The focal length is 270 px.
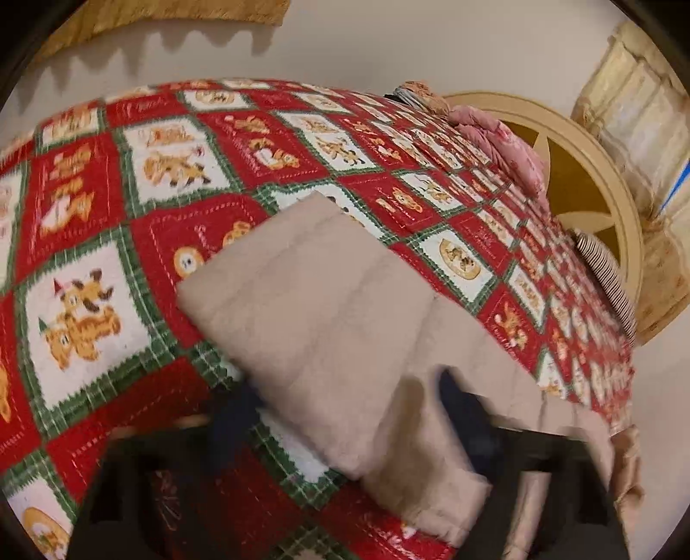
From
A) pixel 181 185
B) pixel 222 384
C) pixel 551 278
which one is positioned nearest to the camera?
pixel 222 384

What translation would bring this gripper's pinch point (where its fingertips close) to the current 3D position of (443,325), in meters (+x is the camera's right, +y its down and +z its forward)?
(0.061, -0.017, 0.029)

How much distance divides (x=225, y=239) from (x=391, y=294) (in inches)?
4.07

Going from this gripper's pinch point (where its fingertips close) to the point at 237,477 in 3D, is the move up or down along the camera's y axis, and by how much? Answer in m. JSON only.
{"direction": "down", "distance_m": 0.039}

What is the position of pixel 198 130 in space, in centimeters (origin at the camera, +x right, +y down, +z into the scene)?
(-14.2, -15.8, 18.8)

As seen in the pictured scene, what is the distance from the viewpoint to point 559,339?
285 mm

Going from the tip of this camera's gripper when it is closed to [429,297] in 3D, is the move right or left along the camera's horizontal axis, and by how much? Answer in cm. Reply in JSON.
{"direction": "right", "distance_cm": 5.4}

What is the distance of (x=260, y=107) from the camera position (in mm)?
264

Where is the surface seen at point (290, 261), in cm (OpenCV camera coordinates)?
(-3.0, -1.8, 13.8)

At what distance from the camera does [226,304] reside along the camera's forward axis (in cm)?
11.2

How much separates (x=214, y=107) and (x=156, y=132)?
0.09 m

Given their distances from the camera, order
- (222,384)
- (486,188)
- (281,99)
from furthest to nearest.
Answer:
(486,188)
(281,99)
(222,384)

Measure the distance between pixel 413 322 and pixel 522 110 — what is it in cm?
156.1

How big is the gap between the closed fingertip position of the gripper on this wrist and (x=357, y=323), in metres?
0.02

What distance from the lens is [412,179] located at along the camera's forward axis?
312 millimetres

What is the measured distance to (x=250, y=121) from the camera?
0.23m

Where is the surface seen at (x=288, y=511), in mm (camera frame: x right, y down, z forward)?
(-25, 90, 83)

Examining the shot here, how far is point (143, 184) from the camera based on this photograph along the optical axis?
0.436ft

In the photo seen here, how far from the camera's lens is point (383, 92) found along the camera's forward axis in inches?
52.57

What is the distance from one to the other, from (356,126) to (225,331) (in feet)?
1.19

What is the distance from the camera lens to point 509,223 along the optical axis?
432mm

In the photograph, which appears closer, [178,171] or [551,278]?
[178,171]

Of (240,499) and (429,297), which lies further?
(429,297)

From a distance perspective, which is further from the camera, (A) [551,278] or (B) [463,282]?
(A) [551,278]

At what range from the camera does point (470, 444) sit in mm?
67

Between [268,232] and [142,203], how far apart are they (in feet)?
0.30

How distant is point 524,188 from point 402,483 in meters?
1.12
